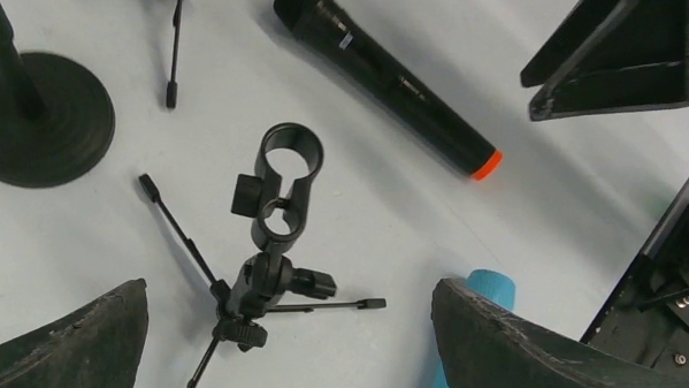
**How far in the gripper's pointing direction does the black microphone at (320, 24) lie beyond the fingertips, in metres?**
Close to 0.319 m.

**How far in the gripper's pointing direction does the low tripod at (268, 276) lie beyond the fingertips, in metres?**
Close to 0.031 m.

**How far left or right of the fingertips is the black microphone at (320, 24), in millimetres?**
24 mm right, roughly.

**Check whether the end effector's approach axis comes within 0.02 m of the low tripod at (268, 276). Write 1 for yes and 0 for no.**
0

